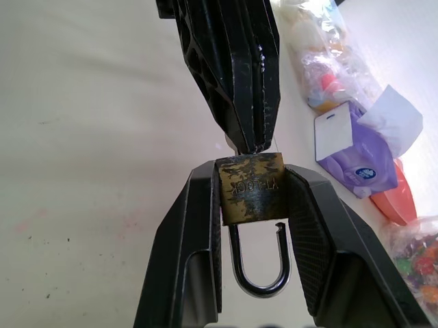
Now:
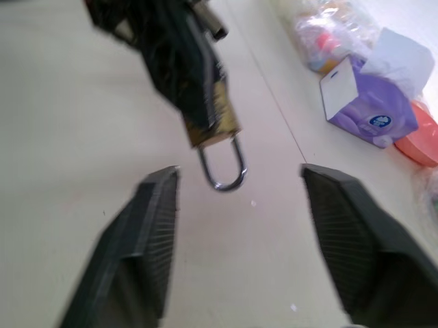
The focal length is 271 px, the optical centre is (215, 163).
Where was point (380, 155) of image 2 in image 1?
[356, 204]
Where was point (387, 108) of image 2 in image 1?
[375, 162]
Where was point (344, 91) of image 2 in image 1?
[338, 136]
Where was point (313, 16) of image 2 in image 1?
[321, 53]
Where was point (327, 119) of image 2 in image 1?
[316, 160]
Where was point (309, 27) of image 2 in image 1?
[316, 64]
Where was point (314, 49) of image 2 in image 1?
[316, 86]
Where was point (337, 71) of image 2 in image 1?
[333, 114]
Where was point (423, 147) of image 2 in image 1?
[395, 204]
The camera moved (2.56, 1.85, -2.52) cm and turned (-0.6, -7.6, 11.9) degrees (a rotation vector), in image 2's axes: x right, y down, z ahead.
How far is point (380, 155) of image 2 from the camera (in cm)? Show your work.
Same point in image 1: (356, 204)
Lens distortion: small
With the camera's turn undone = (356, 204) rotated by (0.6, 7.6, -11.9) degrees = (411, 168)
Disparity in x = 411 - 380 = 31 px
Pixels from centre = 411 - 215 = 196 px
Depth = (focal length × move right - pixels from centre × move ahead) / disparity = (271 × 2.56 - 196 × (-2.52)) / 31 = (693.76 - (-493.92)) / 31 = 1187.68 / 31 = 38.3 cm
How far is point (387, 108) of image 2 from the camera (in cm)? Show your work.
Same point in image 1: (375, 162)
Lens distortion: small
With the camera's turn undone = (375, 162) rotated by (0.6, 7.6, -11.9) degrees = (423, 119)
Disparity in x = 423 - 387 = 36 px
Pixels from centre = 423 - 215 = 208 px
Depth = (focal length × move right - pixels from centre × move ahead) / disparity = (271 × 2.56 - 208 × (-2.52)) / 36 = (693.76 - (-524.16)) / 36 = 1217.92 / 36 = 33.8 cm
